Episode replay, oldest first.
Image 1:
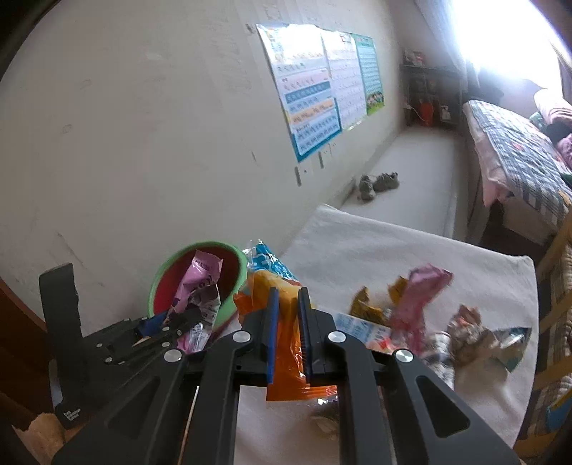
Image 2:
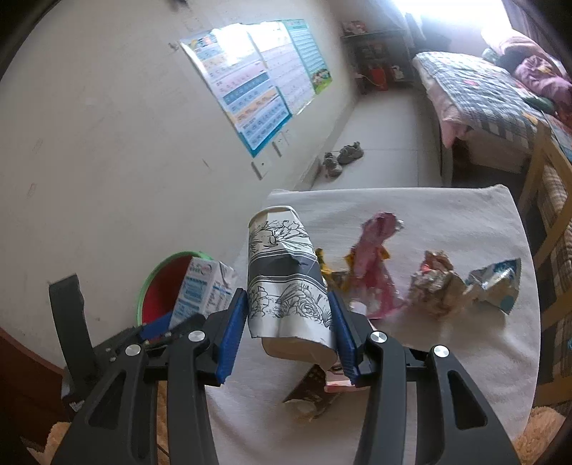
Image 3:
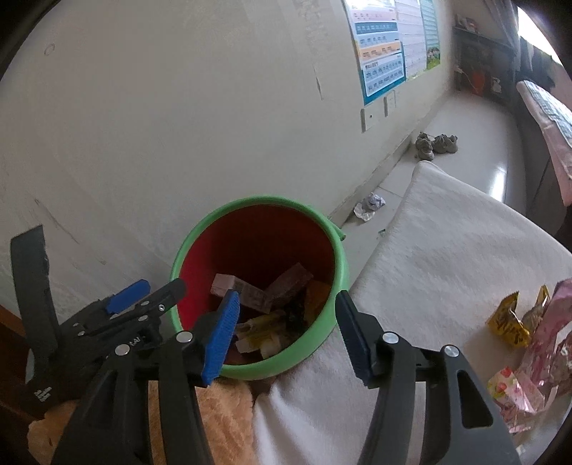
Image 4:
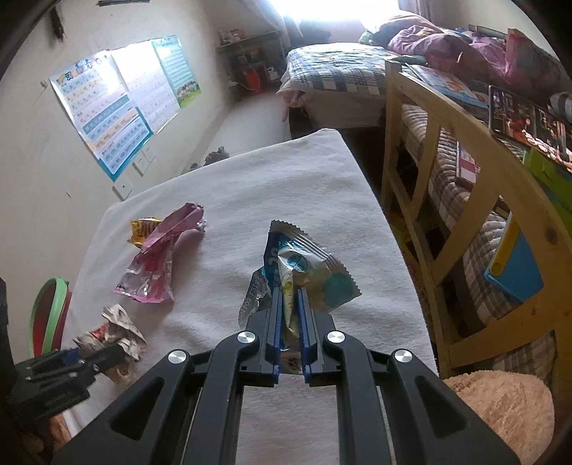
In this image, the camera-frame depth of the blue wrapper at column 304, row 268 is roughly 12.6 centimeters.
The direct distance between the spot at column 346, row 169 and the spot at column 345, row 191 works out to 4.2 centimeters.
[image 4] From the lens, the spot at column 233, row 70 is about 192.1 centimeters away.
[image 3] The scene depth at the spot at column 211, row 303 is 35.1 centimeters.
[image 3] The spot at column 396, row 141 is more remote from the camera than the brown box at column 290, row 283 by 43.2 centimeters.
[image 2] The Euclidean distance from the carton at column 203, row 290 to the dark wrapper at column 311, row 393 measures 17.3 centimeters.
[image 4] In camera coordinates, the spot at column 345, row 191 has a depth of 24.8 centimeters.
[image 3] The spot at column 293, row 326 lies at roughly 39.4 centimeters from the camera.
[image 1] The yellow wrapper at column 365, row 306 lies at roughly 28.1 centimeters from the camera.
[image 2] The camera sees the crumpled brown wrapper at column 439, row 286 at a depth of 18.7 centimeters.
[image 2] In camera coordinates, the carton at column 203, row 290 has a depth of 22.2 centimeters.
